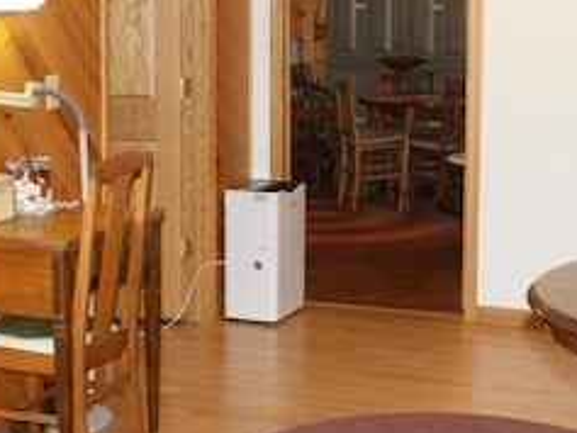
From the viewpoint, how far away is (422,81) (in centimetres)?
1054

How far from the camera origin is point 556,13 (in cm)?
592

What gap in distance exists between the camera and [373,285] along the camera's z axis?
6986 mm

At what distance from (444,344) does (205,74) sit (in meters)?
1.63

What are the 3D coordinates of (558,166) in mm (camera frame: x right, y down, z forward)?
(1255, -232, 6033)

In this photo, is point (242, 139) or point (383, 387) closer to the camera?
point (383, 387)

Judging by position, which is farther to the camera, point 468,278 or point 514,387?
point 468,278

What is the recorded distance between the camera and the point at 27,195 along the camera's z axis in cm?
443

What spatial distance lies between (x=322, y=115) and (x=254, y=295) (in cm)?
391

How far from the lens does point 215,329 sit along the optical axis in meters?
6.08

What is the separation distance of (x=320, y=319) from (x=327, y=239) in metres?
2.07

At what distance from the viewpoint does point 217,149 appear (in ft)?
20.2

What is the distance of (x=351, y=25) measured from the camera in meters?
10.8

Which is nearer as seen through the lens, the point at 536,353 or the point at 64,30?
the point at 64,30

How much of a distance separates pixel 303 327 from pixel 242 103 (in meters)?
1.14

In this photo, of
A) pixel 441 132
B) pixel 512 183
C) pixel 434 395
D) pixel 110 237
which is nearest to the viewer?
pixel 110 237

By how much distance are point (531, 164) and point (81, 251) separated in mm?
2752

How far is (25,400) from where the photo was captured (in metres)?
4.74

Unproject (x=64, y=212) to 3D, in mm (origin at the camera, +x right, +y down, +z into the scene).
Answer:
(-756, -14, 4433)

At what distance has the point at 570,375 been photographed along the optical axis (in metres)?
5.39

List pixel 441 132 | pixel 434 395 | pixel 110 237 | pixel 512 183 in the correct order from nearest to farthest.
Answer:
pixel 110 237 < pixel 434 395 < pixel 512 183 < pixel 441 132

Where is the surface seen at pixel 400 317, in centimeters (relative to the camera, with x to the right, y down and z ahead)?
(54, 49, 635)

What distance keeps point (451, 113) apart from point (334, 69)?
1964 millimetres
